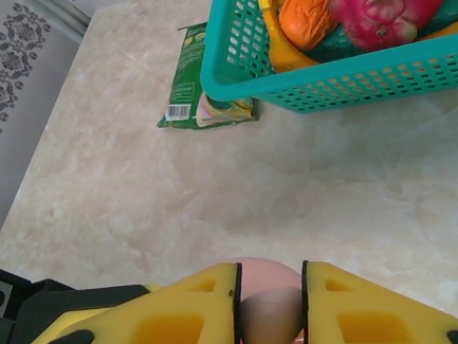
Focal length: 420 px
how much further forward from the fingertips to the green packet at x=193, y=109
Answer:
about 36.1 centimetres
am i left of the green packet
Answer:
no
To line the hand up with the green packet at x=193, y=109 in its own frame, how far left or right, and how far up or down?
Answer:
left 8.5 centimetres and down 11.1 centimetres
